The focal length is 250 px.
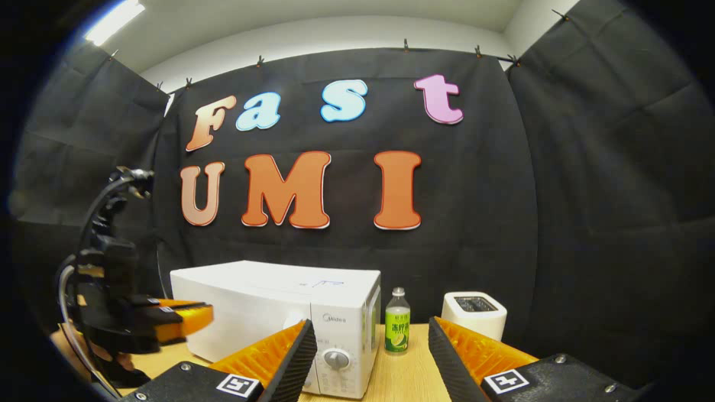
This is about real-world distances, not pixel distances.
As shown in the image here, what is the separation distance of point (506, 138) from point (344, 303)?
852 mm

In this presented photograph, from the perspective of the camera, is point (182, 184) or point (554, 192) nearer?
point (554, 192)

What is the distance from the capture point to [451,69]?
2.788 ft

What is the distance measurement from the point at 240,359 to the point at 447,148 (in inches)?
33.34

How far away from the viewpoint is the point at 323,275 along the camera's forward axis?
507mm

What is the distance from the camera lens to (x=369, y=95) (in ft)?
2.826

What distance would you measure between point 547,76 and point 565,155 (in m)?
0.402

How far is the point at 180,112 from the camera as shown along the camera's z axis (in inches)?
37.49

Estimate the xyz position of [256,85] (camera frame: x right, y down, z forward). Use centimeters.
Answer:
(-46.7, -60.6, 92.7)

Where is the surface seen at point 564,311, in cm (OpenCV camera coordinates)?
(65.9, 39.0, 48.1)

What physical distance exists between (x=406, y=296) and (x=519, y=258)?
1.381 feet

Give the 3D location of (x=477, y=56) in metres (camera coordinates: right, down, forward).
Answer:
(0.559, -0.803, 0.860)

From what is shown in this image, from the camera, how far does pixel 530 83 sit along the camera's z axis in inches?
28.35

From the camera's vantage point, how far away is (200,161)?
2.950 feet

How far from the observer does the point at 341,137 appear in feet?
2.759

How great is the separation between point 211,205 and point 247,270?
0.495 metres

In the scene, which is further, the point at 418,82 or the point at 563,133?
the point at 418,82

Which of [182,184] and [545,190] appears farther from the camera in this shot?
[182,184]

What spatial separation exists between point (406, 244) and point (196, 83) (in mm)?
1421

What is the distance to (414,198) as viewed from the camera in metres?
0.773

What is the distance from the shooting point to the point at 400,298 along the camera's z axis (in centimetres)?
51.7
